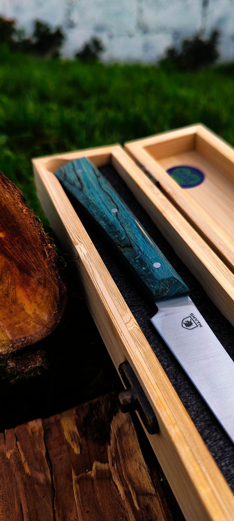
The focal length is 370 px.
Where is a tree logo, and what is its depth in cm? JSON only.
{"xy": [186, 175], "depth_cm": 33.7}
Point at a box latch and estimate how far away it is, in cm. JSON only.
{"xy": [136, 398], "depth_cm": 19.0}
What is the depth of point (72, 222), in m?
0.256
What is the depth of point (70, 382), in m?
0.277
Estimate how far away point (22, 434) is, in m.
0.242
